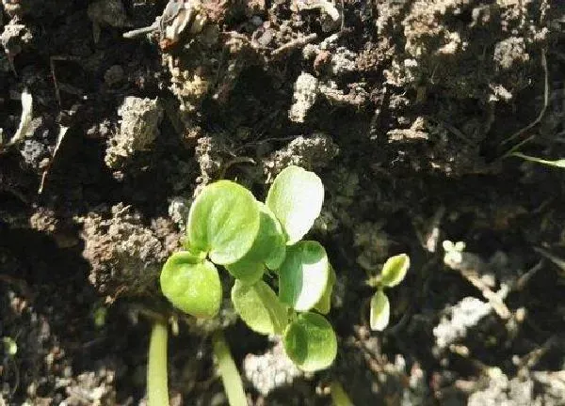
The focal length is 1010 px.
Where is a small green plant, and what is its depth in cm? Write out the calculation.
Location: (256, 258)
Endpoints: (205, 187), (330, 364)
Apparent size = √((330 − 205)² + (364 − 187)²) = 217 px
Physical size ≈ 4.4 cm
Depth = focal length × physical size / apparent size = 1010 × 4.4 / 217 = 20.5 cm
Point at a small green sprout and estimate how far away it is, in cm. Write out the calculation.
Location: (386, 281)
Endpoints: (372, 329), (400, 254)
Apparent size = √((400 − 372)² + (329 − 254)²) = 80 px
Physical size ≈ 1.8 cm
Depth = focal length × physical size / apparent size = 1010 × 1.8 / 80 = 22.7 cm
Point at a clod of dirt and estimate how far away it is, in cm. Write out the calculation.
Location: (125, 250)
Endpoints: (83, 239), (166, 258)
Apparent size = √((166 − 83)² + (258 − 239)²) = 85 px
Physical size ≈ 1.9 cm
Depth = focal length × physical size / apparent size = 1010 × 1.9 / 85 = 22.6 cm
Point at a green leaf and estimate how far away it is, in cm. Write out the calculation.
Location: (223, 222)
Endpoints: (217, 263), (230, 180)
Apparent size = √((230 − 217)² + (263 − 180)²) = 84 px
Physical size ≈ 1.7 cm
Depth = focal length × physical size / apparent size = 1010 × 1.7 / 84 = 20.4 cm
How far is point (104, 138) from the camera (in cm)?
21.7
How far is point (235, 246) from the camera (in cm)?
20.3
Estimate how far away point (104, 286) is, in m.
0.220
